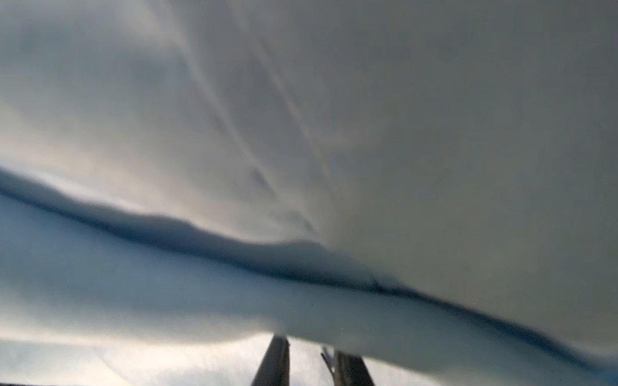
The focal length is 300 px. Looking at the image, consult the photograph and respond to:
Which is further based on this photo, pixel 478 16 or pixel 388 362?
pixel 388 362

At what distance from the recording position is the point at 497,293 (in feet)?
0.26

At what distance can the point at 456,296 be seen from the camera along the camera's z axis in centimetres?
8.4

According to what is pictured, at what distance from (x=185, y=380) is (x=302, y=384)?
5.7 cm

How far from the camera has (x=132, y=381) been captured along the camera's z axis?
0.15m

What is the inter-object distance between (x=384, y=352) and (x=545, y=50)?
8.0cm

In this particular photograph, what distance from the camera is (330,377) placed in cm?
11.4

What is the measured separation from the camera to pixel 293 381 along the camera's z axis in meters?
0.12

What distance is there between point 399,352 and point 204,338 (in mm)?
65

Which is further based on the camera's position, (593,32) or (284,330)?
(284,330)

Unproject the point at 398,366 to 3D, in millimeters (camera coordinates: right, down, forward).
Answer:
(27, 48, 90)

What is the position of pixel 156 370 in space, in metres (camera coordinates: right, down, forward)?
(-0.070, 0.076, 0.140)

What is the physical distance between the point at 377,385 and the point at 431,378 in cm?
2.2

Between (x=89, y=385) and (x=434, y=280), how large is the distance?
0.18 m

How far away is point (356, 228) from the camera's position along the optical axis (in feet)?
0.26

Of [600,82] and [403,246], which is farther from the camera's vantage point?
[403,246]

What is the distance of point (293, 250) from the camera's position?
90mm

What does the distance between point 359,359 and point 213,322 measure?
4.9 cm

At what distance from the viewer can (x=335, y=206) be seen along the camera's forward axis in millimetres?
77

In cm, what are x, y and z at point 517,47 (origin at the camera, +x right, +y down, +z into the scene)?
(3.8, -2.5, 5.2)

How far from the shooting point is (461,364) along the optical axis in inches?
3.44
